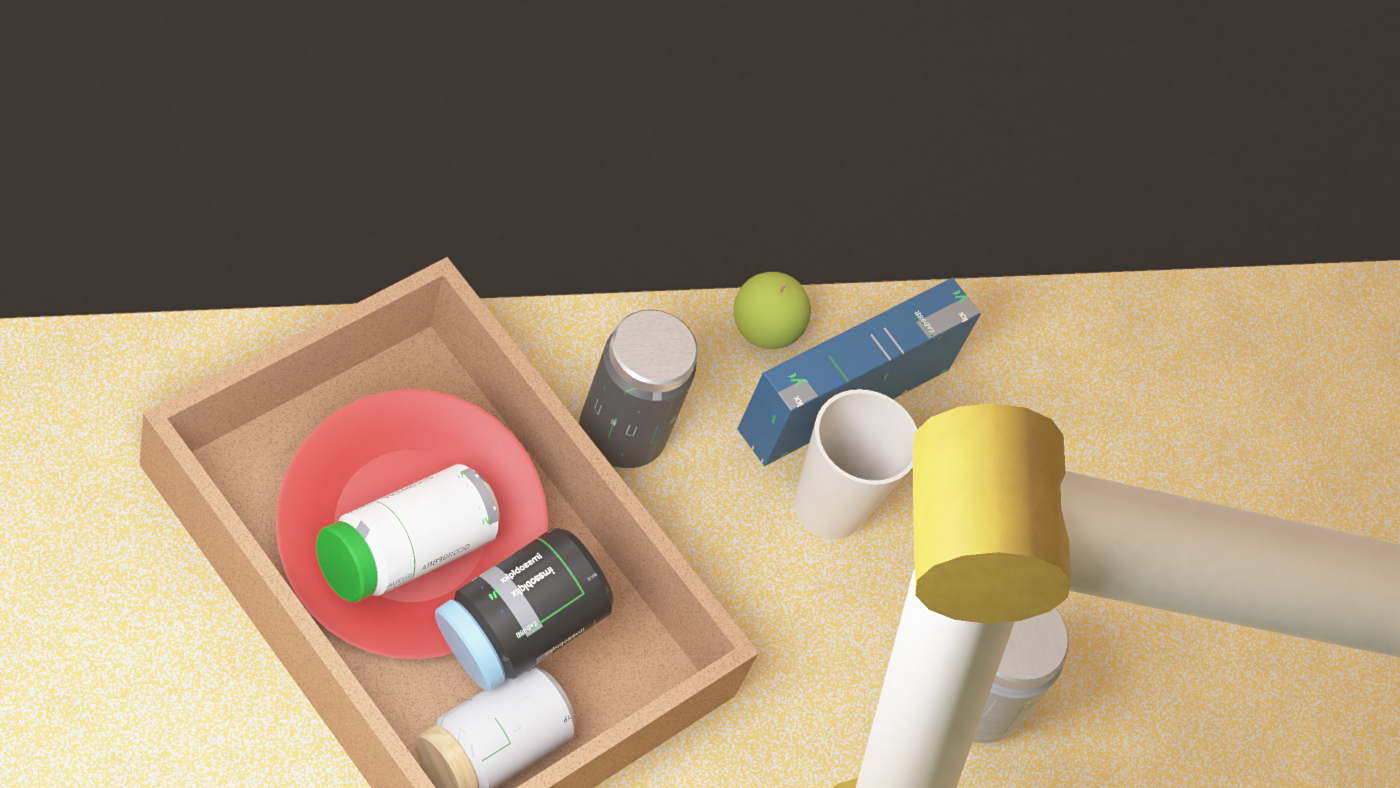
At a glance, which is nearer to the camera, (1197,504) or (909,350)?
(1197,504)

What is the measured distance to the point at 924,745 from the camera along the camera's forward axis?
1551 millimetres

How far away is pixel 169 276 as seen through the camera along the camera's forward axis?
2742 millimetres

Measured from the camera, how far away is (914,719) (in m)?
1.529

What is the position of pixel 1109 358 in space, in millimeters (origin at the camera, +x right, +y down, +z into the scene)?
(331, -29, 2156)

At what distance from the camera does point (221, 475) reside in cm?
192.8

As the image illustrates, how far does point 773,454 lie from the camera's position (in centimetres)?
202.1

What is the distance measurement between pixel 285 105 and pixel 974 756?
1274 mm

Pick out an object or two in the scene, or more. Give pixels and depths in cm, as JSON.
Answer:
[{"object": "box", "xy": [858, 363], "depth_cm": 199.5}]

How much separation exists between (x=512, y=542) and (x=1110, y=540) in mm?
643

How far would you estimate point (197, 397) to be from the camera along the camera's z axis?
1874mm

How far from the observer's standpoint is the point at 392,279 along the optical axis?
2.798 m

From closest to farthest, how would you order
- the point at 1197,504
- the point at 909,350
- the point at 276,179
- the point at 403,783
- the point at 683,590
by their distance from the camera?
the point at 1197,504
the point at 403,783
the point at 683,590
the point at 909,350
the point at 276,179

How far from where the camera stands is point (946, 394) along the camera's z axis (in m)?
2.104

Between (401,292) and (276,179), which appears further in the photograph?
(276,179)

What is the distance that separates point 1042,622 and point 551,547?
35.5 centimetres

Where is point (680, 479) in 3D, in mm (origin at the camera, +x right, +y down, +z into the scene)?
(-15, 64, 2012)

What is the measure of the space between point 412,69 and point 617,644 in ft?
3.859
